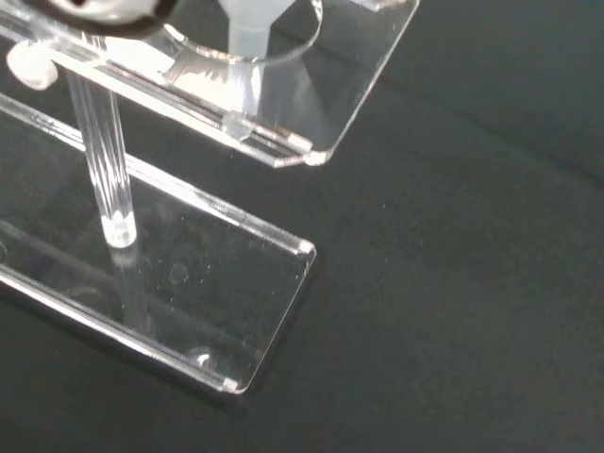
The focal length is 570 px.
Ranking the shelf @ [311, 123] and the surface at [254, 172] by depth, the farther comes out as the surface at [254, 172].
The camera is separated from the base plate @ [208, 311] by 12.2 inches.
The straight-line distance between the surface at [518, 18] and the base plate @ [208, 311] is 14.6 inches.
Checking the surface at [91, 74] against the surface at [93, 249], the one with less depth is the surface at [91, 74].
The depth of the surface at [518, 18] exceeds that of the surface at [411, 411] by 7.5 inches.
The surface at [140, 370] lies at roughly 11.3 inches from the camera.
